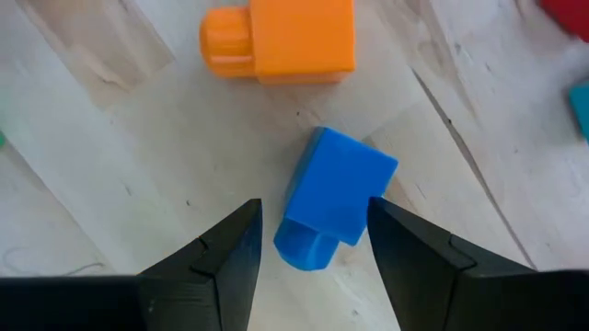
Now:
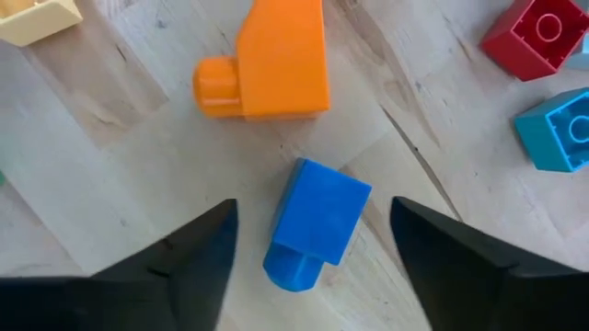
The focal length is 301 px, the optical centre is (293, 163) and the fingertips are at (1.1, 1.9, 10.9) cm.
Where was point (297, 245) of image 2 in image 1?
[312, 223]
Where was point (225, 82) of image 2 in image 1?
[236, 36]
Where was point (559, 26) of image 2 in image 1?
out of view
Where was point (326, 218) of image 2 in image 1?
[344, 196]
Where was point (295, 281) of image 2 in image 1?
[308, 260]
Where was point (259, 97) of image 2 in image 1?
[275, 54]
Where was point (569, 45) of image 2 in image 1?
out of view
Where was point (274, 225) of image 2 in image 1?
[287, 200]
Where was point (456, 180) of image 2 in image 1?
[493, 158]
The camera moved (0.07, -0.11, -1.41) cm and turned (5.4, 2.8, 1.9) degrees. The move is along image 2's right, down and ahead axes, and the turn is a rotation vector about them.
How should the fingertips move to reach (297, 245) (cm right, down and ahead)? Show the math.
In image 1: (312, 223)
Lens distortion: small
Corrected for the turn = (312, 223) rotated by (-5.4, -2.8, -1.9) degrees = (300, 253)
Disparity in y = 253 - 245 = 8 px, too small to triangulate
Estimated depth: about 12.8 cm
Right of the camera = (x - centre x) * depth / focal length = (297 - 293) * 12.8 / 301 = 0.2 cm
Down from the camera = (y - centre y) * depth / focal length = (245 - 163) * 12.8 / 301 = 3.5 cm
Offset = (right, down, depth) - fingertips = (0.2, 3.5, 12.8) - (1.1, 1.9, 10.9) = (-0.9, 1.6, 1.9) cm
Between the fingers? no
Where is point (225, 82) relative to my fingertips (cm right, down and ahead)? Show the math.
In image 1: (236, 36)
Lens distortion: small
Corrected for the turn = (236, 36) rotated by (-5.4, -2.8, -1.9) degrees = (219, 69)
Disparity in y = 69 - 82 = -13 px
Pixels from centre = 69 - 163 = -94 px
Depth = (focal length * move down - pixels from centre * move ahead) / disparity = (301 * (-0.11) - (-94) * (-1.41)) / (-13) = (-33.11 - 132.54) / (-13) = -165.65 / (-13) = 12.7 cm
Right of the camera = (x - centre x) * depth / focal length = (225 - 293) * 12.7 / 301 = -2.9 cm
Down from the camera = (y - centre y) * depth / focal length = (82 - 163) * 12.7 / 301 = -3.4 cm
Offset = (right, down, depth) - fingertips = (-2.9, -3.4, 12.7) - (1.1, 1.9, 10.9) = (-4.0, -5.3, 1.8) cm
Between the fingers? no
